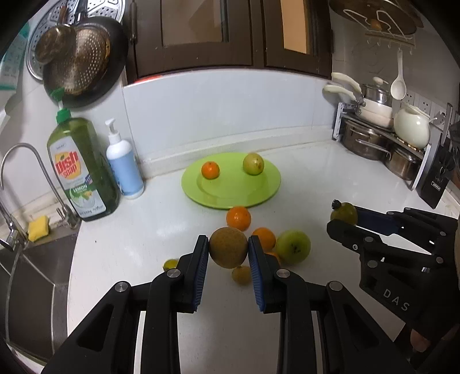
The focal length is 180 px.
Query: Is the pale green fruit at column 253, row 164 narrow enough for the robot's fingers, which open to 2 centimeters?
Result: no
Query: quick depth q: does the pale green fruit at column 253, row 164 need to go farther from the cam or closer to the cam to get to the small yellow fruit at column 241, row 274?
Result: closer
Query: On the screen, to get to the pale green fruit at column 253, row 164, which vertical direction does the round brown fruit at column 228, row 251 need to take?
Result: up
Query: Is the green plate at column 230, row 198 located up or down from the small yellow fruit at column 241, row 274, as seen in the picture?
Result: up
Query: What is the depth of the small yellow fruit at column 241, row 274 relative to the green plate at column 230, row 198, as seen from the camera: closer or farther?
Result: closer
